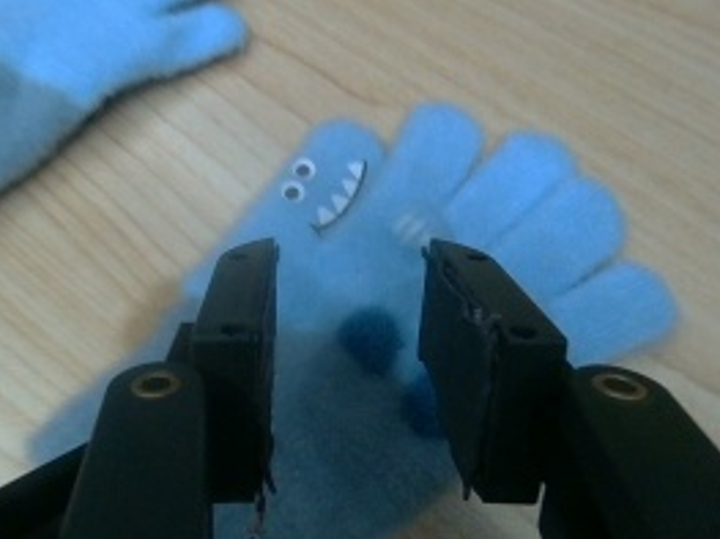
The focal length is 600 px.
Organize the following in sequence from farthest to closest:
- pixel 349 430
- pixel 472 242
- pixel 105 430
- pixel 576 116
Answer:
1. pixel 576 116
2. pixel 472 242
3. pixel 349 430
4. pixel 105 430

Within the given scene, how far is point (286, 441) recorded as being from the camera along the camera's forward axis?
103 mm

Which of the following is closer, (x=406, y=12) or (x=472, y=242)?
(x=472, y=242)

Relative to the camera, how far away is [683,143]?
0.549 feet

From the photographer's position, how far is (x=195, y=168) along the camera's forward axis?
0.15 meters

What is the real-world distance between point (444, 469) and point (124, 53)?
0.409 ft

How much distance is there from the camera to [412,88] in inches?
6.54

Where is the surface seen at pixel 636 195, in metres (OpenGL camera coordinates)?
(0.069, 0.019, -0.159)

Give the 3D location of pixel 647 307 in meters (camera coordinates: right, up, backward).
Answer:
(0.063, -0.008, -0.139)

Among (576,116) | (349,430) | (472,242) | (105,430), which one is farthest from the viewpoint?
(576,116)

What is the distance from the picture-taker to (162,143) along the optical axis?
0.494ft

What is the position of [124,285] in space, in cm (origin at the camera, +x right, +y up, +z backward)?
(-5.5, -0.4, -13.3)

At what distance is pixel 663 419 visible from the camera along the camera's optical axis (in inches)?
2.67

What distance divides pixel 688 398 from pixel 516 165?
64 mm

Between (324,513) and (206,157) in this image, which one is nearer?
(324,513)

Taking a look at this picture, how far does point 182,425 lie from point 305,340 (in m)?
0.05

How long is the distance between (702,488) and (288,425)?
0.07 m

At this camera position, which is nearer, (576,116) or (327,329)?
(327,329)

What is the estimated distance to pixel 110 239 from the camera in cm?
13.8

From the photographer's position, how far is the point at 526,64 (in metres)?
0.17

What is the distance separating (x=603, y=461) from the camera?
0.06 metres

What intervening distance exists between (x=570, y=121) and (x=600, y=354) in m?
0.07

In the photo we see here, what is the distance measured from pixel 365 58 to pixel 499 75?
0.124ft
